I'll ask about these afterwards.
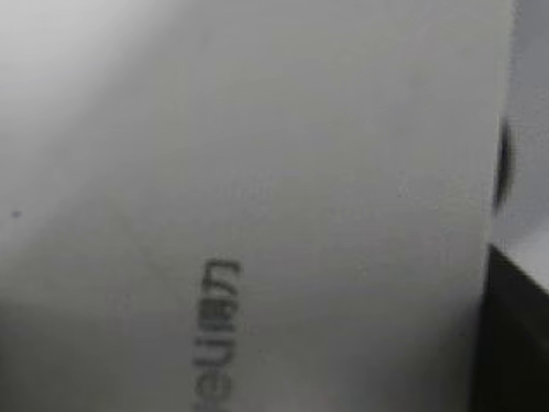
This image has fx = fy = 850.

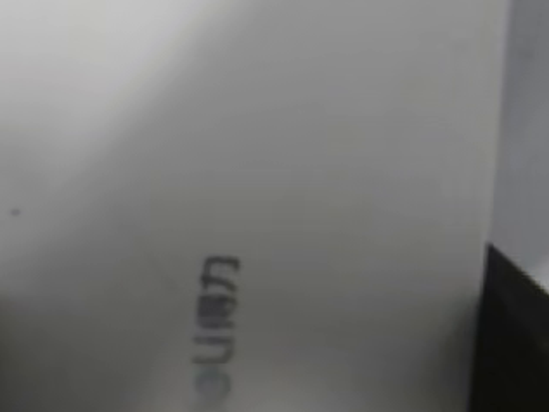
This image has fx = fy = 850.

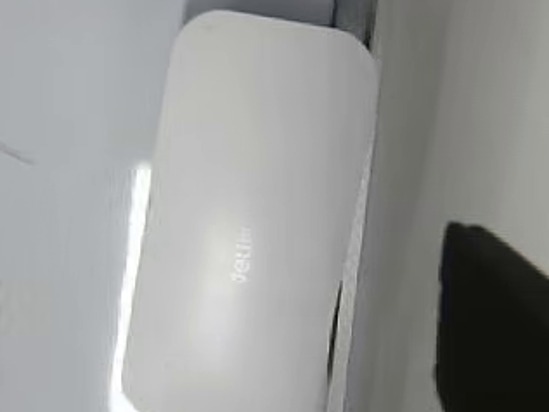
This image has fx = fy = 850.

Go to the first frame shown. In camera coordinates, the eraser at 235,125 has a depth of 9.2 cm.
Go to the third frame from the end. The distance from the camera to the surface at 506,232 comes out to 15.7 cm.
